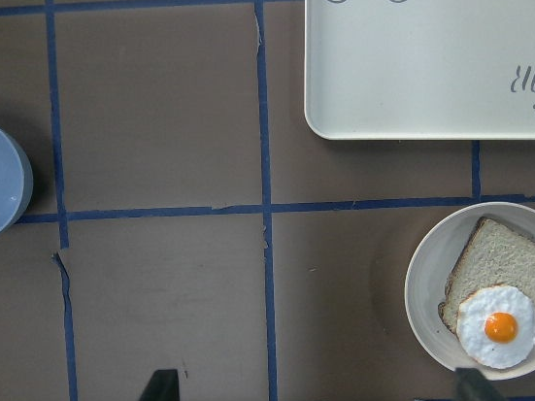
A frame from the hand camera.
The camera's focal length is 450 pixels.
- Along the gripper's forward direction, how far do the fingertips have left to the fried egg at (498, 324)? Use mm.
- Around 318 mm
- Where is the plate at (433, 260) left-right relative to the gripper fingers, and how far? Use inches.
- 6.4 in right
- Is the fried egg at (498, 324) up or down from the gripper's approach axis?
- Down
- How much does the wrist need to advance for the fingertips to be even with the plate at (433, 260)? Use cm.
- Around 35.2 cm
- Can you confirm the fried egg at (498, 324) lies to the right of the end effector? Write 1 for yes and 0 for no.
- 1
